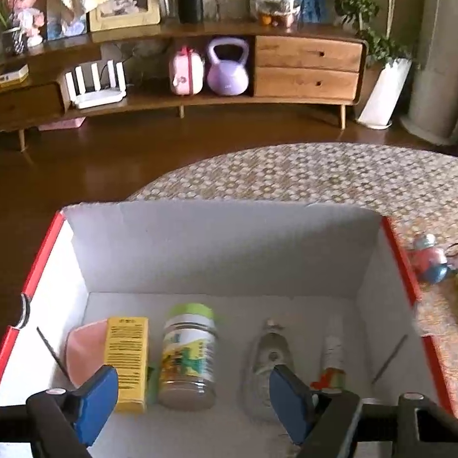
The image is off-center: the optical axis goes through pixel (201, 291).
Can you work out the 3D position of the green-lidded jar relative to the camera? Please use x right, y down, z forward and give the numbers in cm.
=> (-0.5, 5.4, 27.6)
